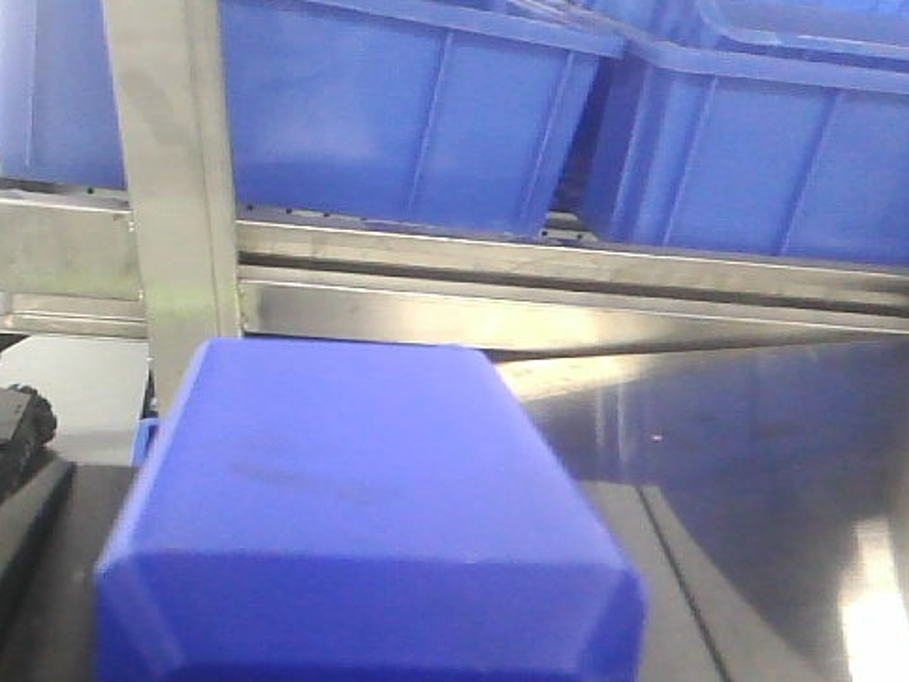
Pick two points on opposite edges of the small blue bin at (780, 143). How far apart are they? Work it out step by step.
Real size ~ 14.6 cm
Edges: (766, 253), (792, 59)
Size in pixels = sqrt((792 - 766)**2 + (253 - 59)**2) = 196 px
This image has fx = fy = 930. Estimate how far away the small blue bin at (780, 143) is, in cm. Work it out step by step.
Distance = focal length * real size / size in pixels = 930 * 14.6 / 196 = 69.3 cm
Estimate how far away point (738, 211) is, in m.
0.708
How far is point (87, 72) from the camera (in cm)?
62.5
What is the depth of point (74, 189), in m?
0.663
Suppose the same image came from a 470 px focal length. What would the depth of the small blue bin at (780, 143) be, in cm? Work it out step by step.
Distance = focal length * real size / size in pixels = 470 * 14.6 / 196 = 35.0 cm
